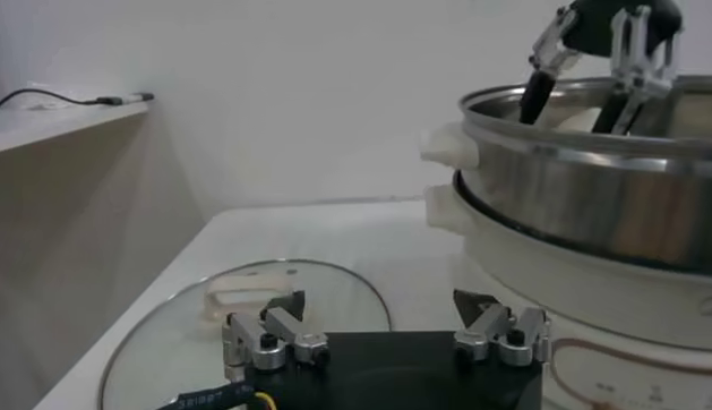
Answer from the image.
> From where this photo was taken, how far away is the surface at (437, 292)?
about 440 mm
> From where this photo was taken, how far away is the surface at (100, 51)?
about 628 mm
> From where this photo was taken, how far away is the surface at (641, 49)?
about 246 mm
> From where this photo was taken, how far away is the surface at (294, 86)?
about 633 mm
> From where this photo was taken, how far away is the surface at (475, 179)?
about 300 mm
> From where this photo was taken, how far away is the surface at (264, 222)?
about 659 mm
